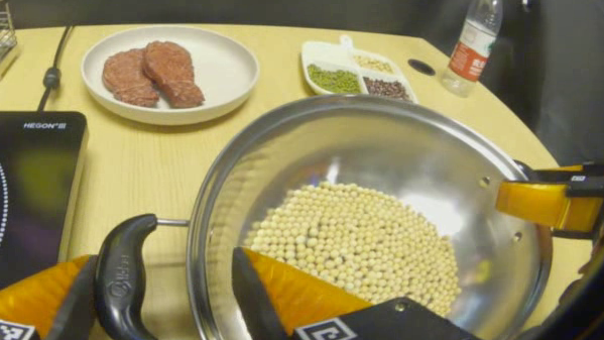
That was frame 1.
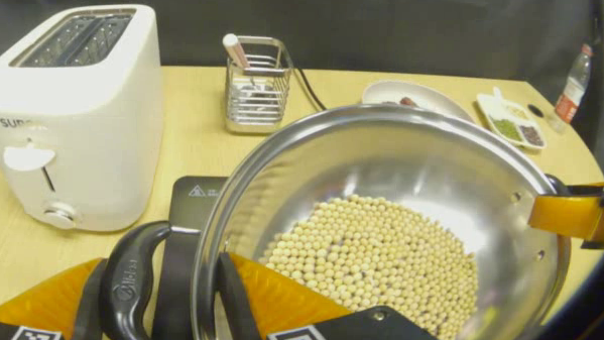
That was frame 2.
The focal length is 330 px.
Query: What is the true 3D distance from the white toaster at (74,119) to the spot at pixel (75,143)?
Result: 23 mm
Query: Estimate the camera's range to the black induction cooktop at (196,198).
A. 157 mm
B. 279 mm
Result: B
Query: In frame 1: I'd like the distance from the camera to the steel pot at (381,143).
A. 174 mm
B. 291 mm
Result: B
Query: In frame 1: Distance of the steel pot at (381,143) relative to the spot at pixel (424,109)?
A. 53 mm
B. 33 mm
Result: A
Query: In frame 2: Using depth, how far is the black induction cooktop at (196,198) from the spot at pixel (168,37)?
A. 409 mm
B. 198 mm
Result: A
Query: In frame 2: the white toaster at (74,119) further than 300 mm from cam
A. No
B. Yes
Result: A
